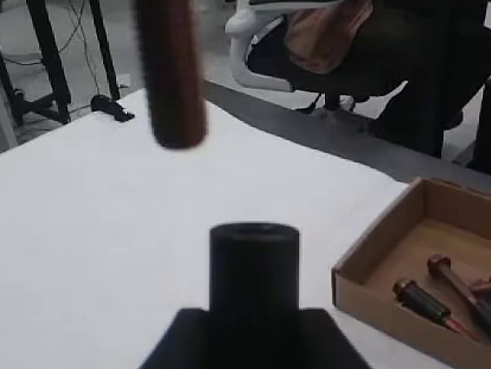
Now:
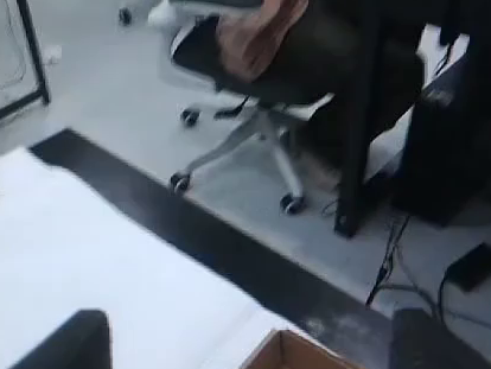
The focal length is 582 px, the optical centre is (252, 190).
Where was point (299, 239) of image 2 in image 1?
hidden
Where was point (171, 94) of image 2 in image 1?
hidden
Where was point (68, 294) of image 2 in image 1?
[215, 178]
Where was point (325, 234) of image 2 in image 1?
hidden
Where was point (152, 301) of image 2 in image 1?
[292, 181]
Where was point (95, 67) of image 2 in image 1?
hidden
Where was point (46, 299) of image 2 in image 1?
[197, 182]
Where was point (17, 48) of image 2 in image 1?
[90, 77]
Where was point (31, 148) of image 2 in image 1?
hidden
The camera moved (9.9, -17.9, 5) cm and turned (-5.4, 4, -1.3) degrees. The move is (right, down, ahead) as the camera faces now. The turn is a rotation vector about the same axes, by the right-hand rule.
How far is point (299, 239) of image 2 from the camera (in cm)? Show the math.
Same point in image 1: hidden, so can't triangulate
Estimated depth ≈ 168.7 cm
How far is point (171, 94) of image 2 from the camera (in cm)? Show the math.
Same point in image 1: hidden, so can't triangulate
Estimated depth ≈ 234.0 cm
